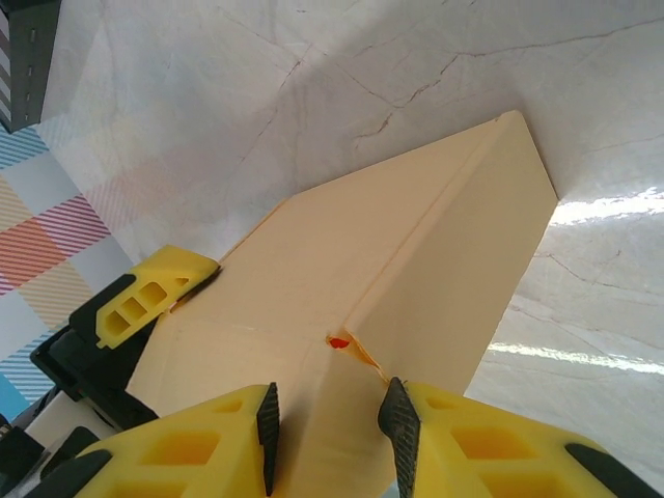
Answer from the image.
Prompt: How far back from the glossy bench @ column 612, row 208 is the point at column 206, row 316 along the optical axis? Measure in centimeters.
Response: 3.2 centimetres

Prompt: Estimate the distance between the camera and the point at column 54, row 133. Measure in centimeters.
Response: 58.0 centimetres

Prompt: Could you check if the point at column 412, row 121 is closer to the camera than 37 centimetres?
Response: yes

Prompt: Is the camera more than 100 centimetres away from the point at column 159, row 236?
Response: no

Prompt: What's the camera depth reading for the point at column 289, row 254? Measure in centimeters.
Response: 17.0 centimetres

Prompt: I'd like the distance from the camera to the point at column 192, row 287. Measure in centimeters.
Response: 19.9 centimetres

